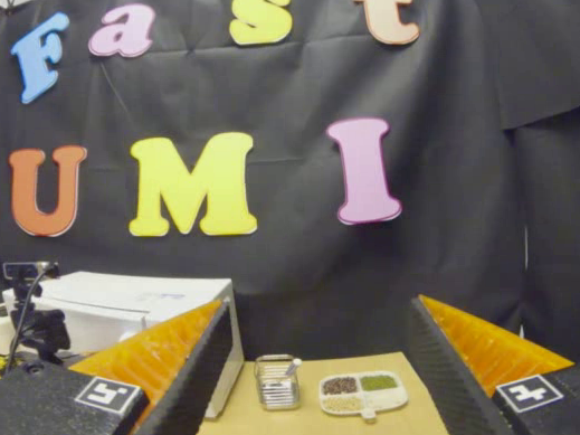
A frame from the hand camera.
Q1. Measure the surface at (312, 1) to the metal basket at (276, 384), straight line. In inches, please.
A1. I'd say 45.6 inches.

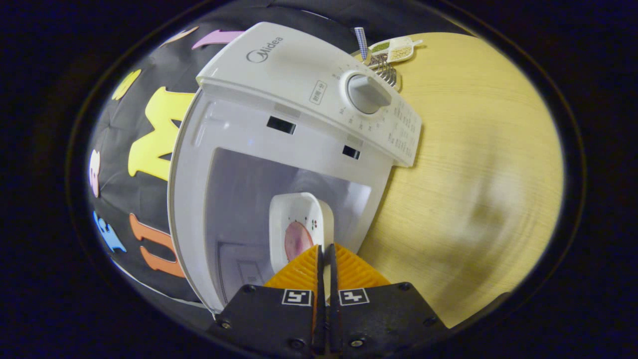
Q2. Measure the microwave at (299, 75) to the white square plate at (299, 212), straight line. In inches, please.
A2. I'd say 5.9 inches.

